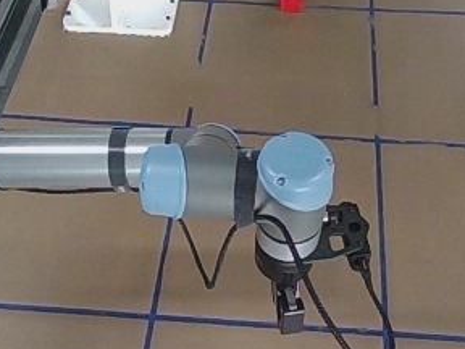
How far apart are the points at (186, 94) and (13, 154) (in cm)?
62.0
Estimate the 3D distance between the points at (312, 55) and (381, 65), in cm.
16.0
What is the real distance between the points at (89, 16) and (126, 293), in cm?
70.7
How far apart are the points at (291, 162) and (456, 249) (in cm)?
63.7
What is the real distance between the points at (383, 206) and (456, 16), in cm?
57.7
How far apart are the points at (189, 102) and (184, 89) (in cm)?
3.7
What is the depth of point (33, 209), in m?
1.148
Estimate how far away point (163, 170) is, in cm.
59.1
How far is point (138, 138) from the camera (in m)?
0.723
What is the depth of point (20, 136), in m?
0.728
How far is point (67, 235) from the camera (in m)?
1.116
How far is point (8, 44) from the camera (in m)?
2.567
